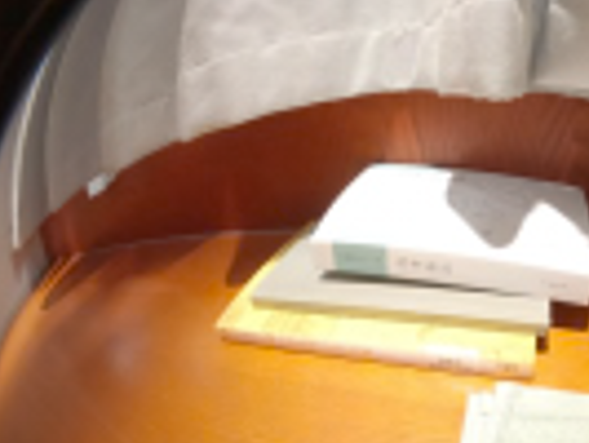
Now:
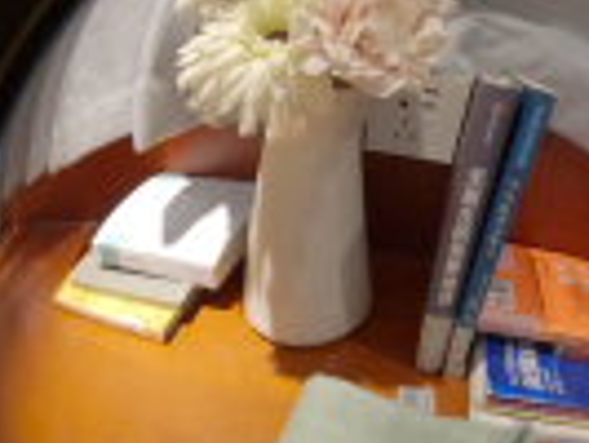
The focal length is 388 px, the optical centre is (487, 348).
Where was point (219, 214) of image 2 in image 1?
[547, 214]
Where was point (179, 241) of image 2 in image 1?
[513, 242]
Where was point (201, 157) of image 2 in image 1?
[456, 143]
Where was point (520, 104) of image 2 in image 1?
out of view
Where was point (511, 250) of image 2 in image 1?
out of view
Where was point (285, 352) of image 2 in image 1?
out of view
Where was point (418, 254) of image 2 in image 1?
out of view
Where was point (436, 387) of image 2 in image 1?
out of view
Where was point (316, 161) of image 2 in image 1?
out of view
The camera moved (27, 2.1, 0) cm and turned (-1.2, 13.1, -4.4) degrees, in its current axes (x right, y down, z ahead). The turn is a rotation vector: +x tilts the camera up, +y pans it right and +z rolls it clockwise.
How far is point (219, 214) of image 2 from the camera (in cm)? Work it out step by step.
Same point in image 1: (547, 214)
Lens distortion: too large to triangulate
Depth by eye ≈ 31.5 cm
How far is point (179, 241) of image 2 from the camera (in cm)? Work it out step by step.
Same point in image 1: (513, 242)
Lens distortion: too large to triangulate
Depth by eye ≈ 28.0 cm
